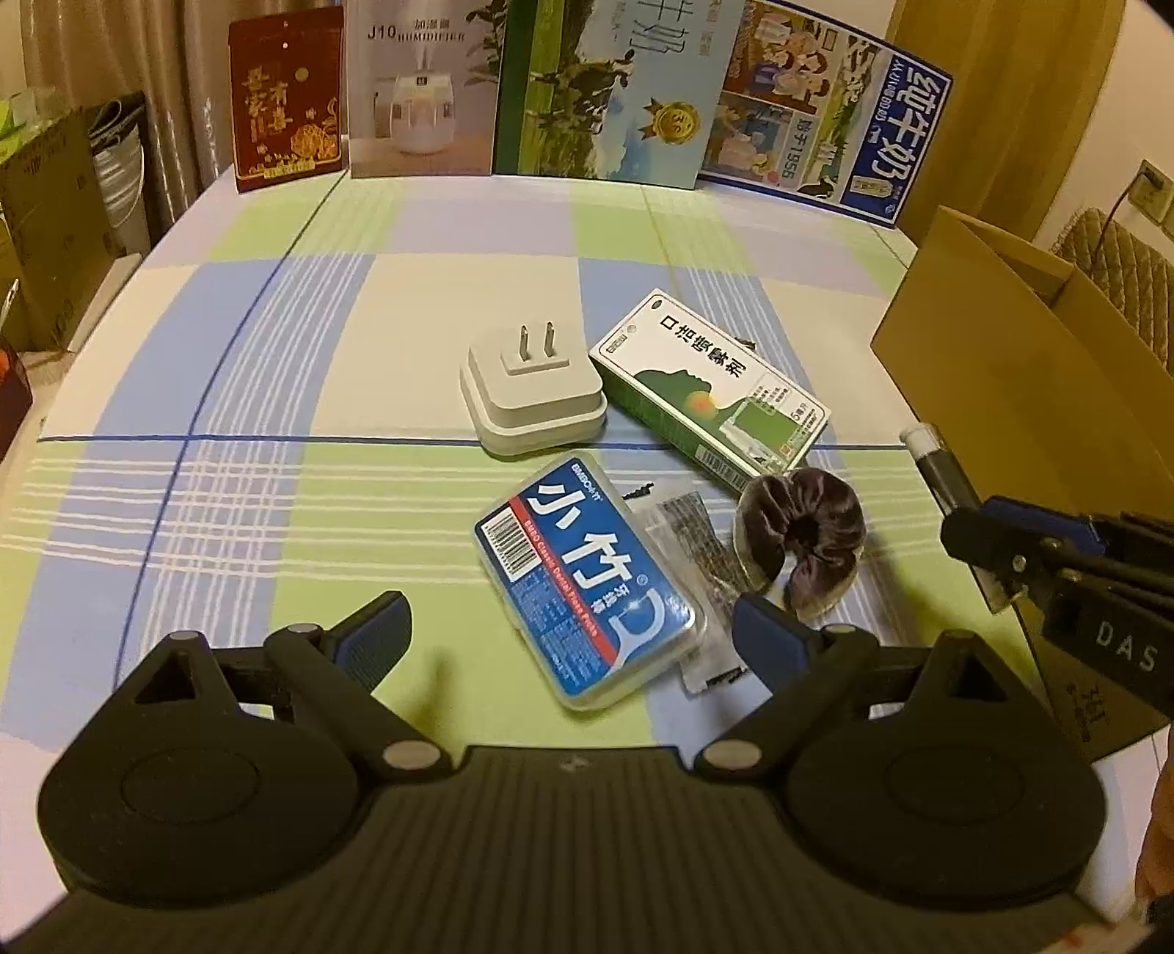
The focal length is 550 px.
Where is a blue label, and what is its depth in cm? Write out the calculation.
Pixel: (593, 597)
Opposite edges: (518, 614), (637, 537)
Apparent span = sqrt((637 - 518)**2 + (614 - 537)**2) = 142 px
Actual span ~ 4.8 cm
Depth = focal length * actual span / apparent span = 550 * 4.8 / 142 = 18.6 cm
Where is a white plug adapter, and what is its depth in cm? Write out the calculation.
Pixel: (532, 385)
Opposite edges: (465, 401), (597, 372)
Apparent span = sqrt((597 - 465)**2 + (401 - 372)**2) = 135 px
Actual span ~ 6.4 cm
Depth = focal length * actual span / apparent span = 550 * 6.4 / 135 = 26.1 cm
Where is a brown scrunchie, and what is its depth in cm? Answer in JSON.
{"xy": [805, 511], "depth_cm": 21.1}
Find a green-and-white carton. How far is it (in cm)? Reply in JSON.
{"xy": [670, 369], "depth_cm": 25.6}
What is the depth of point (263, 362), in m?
0.270
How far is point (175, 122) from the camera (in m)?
0.875
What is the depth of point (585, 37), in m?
0.351
